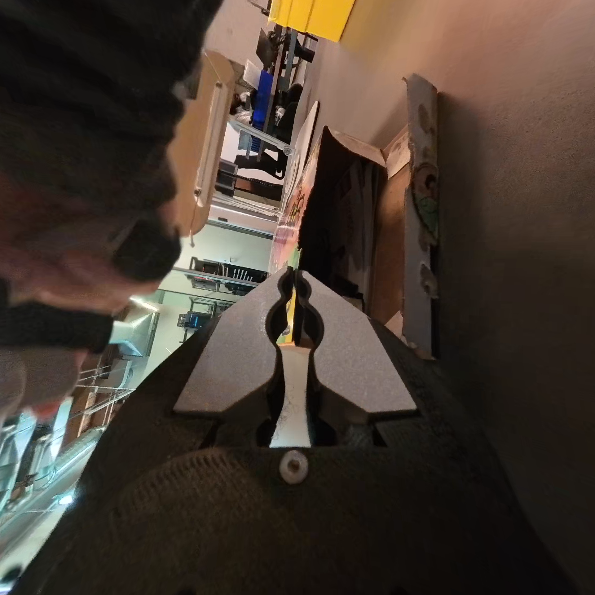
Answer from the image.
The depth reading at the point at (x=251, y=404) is 67 mm.
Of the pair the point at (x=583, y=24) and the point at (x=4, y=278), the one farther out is the point at (x=4, y=278).
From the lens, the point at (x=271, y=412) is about 73 mm away.
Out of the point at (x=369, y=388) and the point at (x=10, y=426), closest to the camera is the point at (x=369, y=388).
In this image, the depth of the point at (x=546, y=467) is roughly 63 mm.
